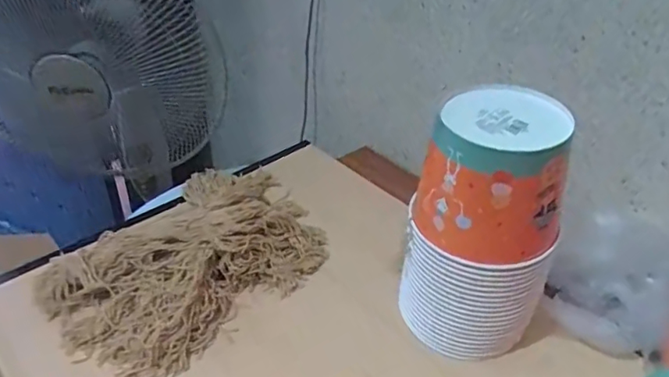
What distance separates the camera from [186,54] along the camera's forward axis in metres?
1.389

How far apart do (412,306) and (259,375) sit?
198 mm

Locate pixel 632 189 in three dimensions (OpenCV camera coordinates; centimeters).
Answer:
(39.7, 0.1, 72.2)

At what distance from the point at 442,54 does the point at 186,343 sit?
1.989 ft

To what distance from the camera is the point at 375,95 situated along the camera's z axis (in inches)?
42.25

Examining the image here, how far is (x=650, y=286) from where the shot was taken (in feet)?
2.196

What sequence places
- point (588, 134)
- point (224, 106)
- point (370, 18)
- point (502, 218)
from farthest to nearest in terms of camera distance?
point (224, 106)
point (370, 18)
point (588, 134)
point (502, 218)

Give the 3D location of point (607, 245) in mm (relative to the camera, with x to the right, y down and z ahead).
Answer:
(342, 71, 679)

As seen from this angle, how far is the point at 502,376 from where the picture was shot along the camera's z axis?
62.0 centimetres

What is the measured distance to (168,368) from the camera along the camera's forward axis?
619mm

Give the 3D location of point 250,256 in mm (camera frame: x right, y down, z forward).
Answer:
(-113, 91, 725)

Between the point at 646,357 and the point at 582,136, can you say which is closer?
the point at 646,357

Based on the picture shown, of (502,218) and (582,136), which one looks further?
(582,136)

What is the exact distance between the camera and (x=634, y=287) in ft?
2.217

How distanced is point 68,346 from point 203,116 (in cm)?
114.3

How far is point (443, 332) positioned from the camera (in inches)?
25.18

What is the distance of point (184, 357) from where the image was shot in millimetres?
629

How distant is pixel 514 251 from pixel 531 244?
2.0 cm

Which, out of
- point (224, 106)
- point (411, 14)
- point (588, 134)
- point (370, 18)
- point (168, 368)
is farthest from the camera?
point (224, 106)

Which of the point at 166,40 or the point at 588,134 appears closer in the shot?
the point at 588,134

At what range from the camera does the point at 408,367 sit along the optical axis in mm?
623

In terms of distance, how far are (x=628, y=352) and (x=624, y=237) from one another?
5.54 inches

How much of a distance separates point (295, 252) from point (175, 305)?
0.182 metres
